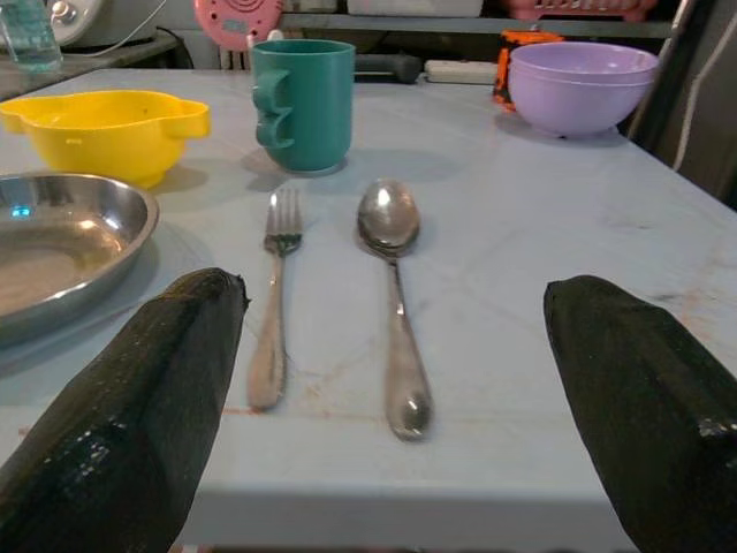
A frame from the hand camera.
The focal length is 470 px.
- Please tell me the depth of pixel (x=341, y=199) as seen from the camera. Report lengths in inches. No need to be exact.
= 14
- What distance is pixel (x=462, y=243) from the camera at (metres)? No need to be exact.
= 0.30
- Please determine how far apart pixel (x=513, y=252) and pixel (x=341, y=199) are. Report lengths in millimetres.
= 133
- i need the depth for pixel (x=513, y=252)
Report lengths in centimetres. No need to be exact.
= 29
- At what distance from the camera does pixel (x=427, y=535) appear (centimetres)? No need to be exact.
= 16
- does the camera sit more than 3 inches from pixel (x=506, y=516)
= yes
